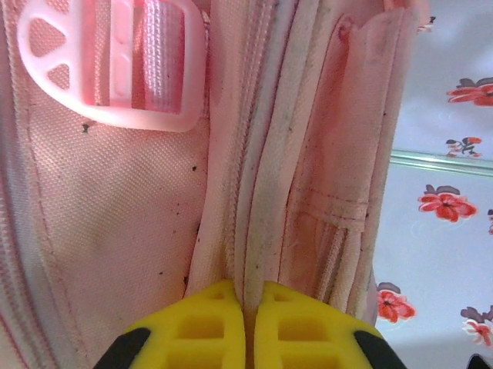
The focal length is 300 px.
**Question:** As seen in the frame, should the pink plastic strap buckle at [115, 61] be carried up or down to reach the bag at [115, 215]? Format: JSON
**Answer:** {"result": "down"}

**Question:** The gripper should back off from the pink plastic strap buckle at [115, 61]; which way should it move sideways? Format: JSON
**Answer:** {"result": "right"}

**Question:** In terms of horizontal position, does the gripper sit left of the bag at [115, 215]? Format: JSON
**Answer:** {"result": false}

